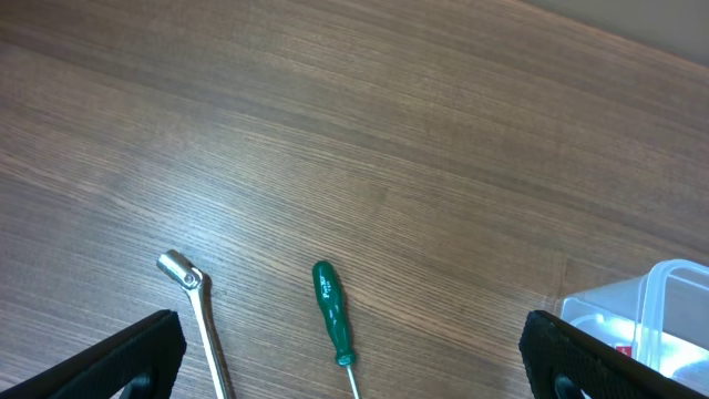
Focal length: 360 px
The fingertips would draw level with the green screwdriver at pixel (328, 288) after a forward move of 5 inches.
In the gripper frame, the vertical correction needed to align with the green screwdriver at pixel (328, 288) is 4 inches down.
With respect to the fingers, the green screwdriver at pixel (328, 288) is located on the left.
